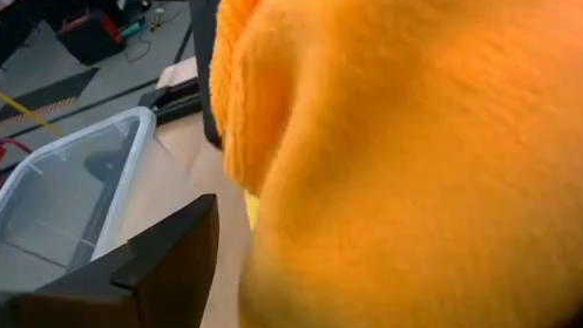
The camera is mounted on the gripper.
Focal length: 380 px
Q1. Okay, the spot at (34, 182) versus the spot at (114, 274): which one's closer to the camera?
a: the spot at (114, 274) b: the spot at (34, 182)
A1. a

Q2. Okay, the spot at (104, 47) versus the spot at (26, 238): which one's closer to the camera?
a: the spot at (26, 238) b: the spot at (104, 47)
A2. a

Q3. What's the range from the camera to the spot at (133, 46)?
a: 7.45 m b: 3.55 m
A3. b

